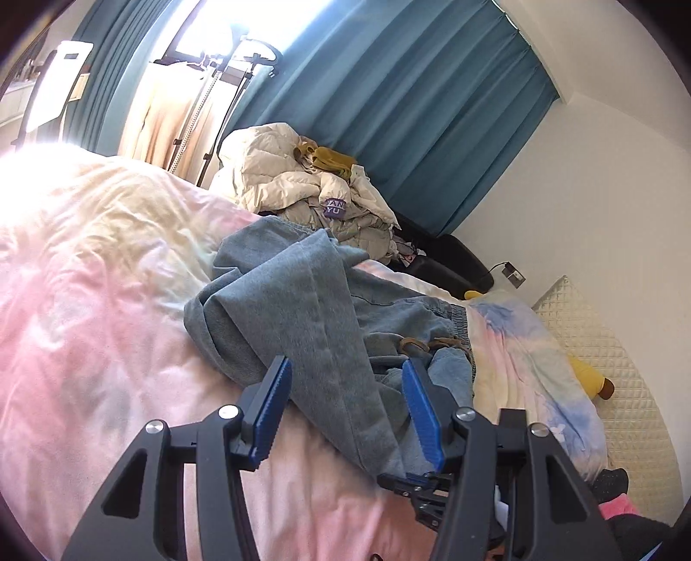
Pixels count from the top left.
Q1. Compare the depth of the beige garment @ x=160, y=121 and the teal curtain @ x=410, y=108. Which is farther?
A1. the teal curtain

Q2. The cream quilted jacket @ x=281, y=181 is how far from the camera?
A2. ~92.7 centimetres

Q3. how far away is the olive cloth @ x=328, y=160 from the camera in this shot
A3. ~100.5 centimetres

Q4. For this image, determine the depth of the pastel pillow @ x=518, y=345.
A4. ~86.9 centimetres

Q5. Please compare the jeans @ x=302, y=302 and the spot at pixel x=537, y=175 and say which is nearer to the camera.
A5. the jeans @ x=302, y=302

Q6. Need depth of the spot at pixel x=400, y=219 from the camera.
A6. ~169.9 centimetres

